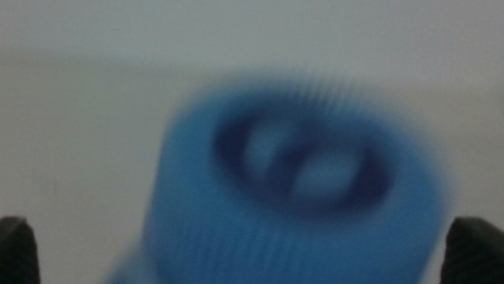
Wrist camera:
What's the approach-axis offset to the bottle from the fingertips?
approximately 11.8 cm
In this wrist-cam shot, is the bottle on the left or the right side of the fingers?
right
